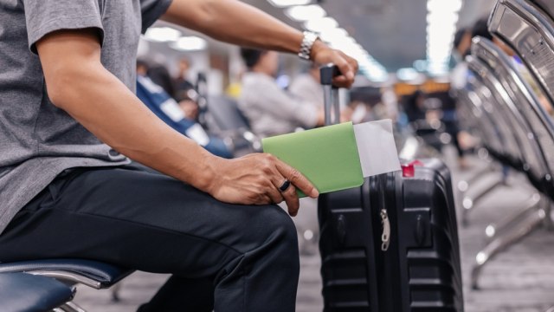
Where along the depth axis is the green document seen at <321, 156>, counting from the camera? Tell me briefly.
It's 4.6 ft away.
Identify the one closer to the camera: the white paper insert seen at <376, 147> or point <421, 256>. Tell me briefly.
Going with the white paper insert seen at <376, 147>.
camera to point <299, 190> distance pls
Tell me briefly.
It's roughly 4.6 ft from the lens.
Based on this photo, what's the distance between the white paper insert seen at <376, 147> and the green document seen at <321, 156>? Tell me briefly.
Roughly 0.3 ft.
